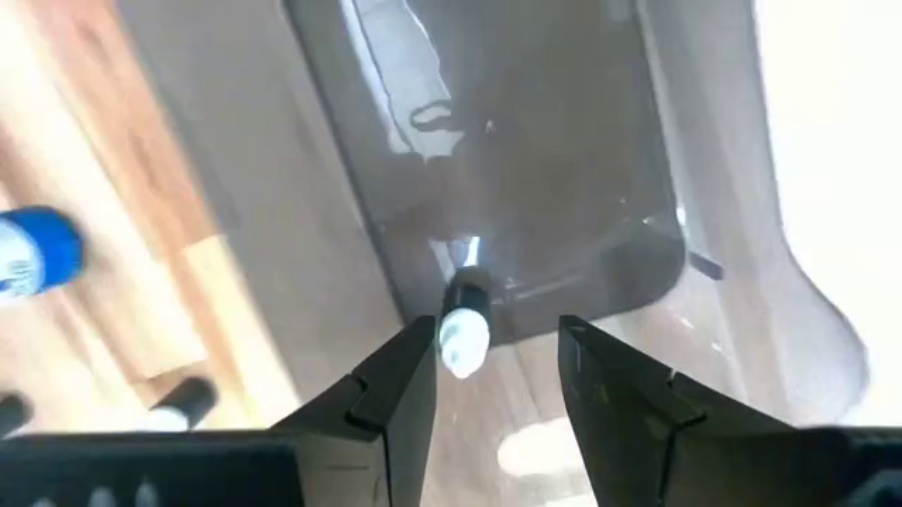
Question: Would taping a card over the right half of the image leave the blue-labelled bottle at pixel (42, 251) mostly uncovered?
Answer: yes

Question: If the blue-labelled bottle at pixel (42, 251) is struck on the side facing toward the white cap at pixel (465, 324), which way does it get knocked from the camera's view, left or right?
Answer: left

